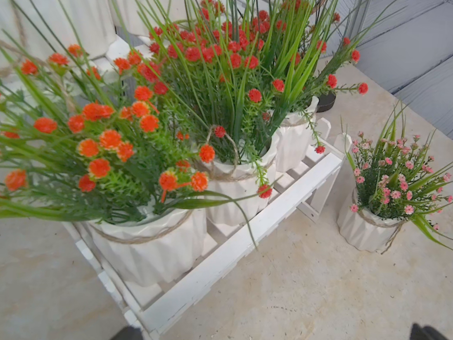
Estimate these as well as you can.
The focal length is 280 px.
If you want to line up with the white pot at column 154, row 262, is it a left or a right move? Left
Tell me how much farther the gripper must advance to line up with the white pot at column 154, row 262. 99 millimeters
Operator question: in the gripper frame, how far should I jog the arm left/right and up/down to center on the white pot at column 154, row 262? Left: 87 millimeters and down: 64 millimeters
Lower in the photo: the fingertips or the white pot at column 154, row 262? The fingertips
